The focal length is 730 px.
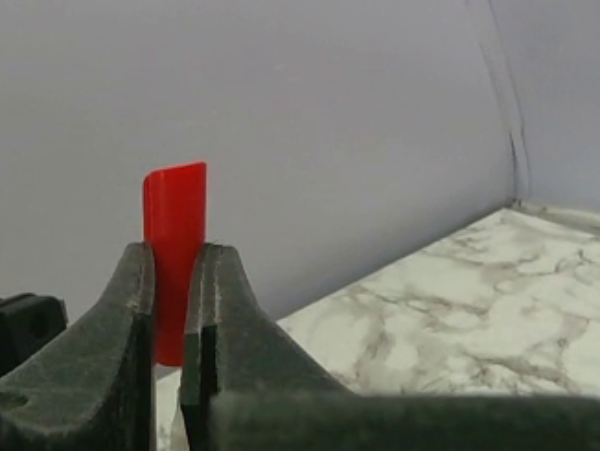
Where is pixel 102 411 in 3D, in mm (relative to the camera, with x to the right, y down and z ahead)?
(-18, 17, 67)

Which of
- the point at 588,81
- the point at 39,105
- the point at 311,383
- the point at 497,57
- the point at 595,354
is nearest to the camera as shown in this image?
the point at 311,383

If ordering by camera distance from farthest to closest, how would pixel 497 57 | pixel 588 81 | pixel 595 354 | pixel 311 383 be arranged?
1. pixel 497 57
2. pixel 588 81
3. pixel 595 354
4. pixel 311 383

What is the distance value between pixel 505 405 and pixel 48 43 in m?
0.697

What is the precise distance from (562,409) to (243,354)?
0.056 m

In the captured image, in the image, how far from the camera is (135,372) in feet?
0.281

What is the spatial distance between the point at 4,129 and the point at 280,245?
323mm

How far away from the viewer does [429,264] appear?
82.5cm

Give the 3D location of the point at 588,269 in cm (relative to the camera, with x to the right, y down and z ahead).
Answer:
(27.1, 4.0, 72.7)

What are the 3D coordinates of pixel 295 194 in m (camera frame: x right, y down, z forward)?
(-0.007, -0.035, 0.812)

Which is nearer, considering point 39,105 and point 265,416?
point 265,416

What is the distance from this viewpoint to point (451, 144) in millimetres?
884

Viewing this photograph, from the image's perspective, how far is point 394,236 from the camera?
0.881 metres

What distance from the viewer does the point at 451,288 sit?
76.7 centimetres

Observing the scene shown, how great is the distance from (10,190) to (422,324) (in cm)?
41.8

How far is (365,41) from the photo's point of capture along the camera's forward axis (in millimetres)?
804

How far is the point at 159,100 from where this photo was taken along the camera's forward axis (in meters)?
0.721

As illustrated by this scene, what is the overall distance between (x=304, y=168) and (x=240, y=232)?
0.101 meters

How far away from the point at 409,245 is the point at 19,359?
710 millimetres

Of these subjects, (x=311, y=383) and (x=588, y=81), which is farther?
(x=588, y=81)

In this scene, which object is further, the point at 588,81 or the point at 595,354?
the point at 588,81

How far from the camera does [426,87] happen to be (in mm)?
850

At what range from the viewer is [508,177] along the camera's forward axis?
93.1 cm
